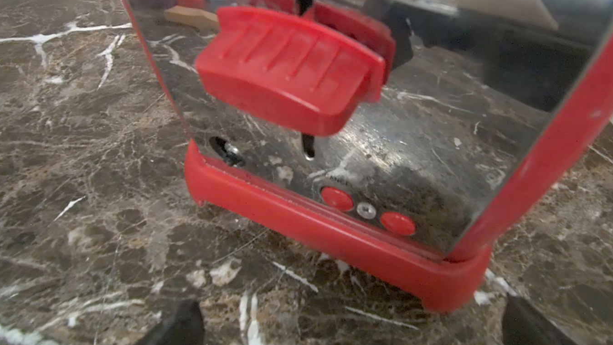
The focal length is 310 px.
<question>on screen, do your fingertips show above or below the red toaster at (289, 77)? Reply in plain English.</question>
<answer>The fingertips appear below the red toaster at (289, 77) in the photo.</answer>
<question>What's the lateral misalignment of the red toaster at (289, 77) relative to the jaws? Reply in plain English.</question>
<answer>The side-to-side move that centers the gripper on the red toaster at (289, 77) is 1.4cm left.</answer>
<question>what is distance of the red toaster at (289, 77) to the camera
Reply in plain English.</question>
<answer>The red toaster at (289, 77) has a depth from the camera of 6.8cm.</answer>
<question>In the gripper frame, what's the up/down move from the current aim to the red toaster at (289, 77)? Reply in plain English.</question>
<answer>To line the gripper up with the red toaster at (289, 77) in its own frame, it must move 6.9cm up.</answer>
